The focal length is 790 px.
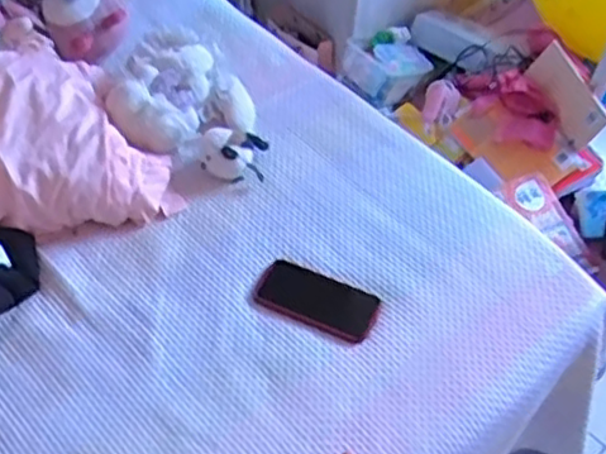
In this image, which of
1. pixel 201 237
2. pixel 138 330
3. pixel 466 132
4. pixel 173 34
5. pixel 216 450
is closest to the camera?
pixel 216 450

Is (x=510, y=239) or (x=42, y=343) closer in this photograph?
(x=42, y=343)

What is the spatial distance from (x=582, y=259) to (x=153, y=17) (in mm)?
1078

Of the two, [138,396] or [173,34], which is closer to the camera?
[138,396]

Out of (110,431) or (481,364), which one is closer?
(110,431)

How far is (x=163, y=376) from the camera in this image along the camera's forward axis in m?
1.049

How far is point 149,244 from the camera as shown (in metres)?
1.195

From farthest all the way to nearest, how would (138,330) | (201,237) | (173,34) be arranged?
1. (173,34)
2. (201,237)
3. (138,330)

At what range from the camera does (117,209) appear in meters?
1.184

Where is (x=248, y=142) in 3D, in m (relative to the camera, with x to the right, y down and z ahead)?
(-0.088, -0.137, 1.274)

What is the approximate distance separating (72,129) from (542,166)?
1.251m

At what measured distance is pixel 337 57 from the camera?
2140 millimetres

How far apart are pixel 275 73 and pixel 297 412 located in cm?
68.1

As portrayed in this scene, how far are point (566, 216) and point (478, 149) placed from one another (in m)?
0.289

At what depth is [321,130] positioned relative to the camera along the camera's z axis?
4.421ft

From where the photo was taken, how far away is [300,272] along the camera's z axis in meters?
1.178

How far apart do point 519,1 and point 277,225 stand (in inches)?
68.63

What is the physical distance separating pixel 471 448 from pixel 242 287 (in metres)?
0.386

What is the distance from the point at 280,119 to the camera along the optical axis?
1.361 m

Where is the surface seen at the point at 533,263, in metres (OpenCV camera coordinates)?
(0.352, 0.056, 1.209)

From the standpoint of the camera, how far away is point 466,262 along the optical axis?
1187mm

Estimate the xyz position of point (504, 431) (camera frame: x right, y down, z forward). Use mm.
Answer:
(271, 276, 1064)

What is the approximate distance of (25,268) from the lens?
1.138m
